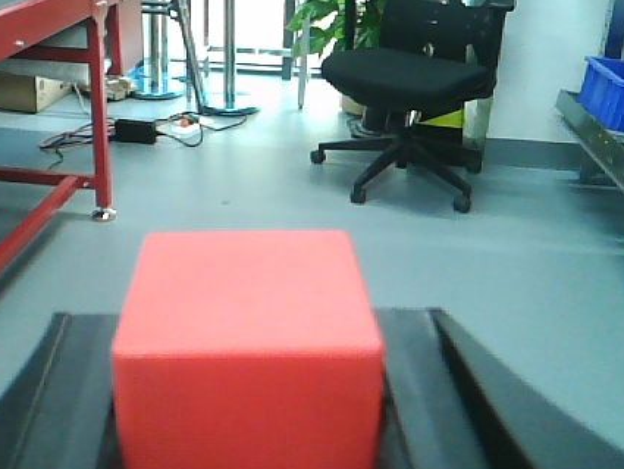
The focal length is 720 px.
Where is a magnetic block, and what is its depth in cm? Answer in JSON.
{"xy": [247, 347], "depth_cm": 8.6}
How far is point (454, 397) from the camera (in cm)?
9.0
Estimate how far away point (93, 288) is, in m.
1.980
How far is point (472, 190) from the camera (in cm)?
263.3
